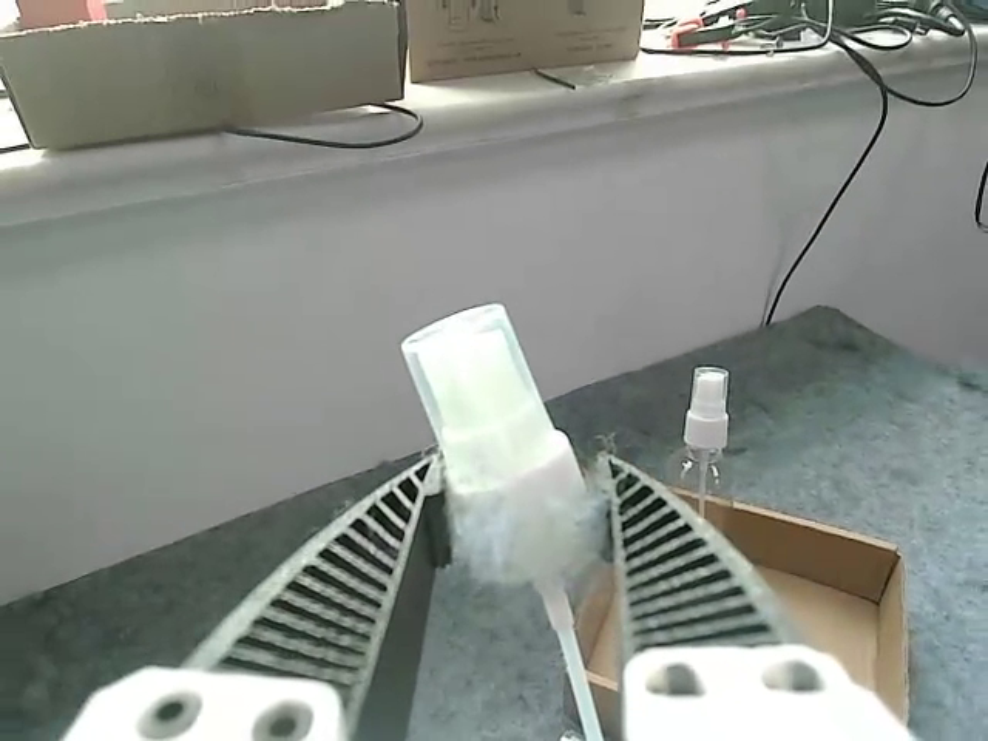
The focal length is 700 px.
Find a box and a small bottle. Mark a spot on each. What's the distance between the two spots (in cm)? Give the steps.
Box: at (839, 579), depth ≈ 42.1 cm
Small bottle: at (695, 471), depth ≈ 38.8 cm
Offset in the image plane ≈ 11.8 cm
Depth offset = 42.1 - 38.8 = 3.3 cm
Straight-line distance = √(offset in the image plane² + depth offset²) = √(11.8² + 3.3²) = 12.3 cm
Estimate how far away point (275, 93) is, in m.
0.340
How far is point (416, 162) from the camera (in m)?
0.442
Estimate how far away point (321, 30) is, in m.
0.333
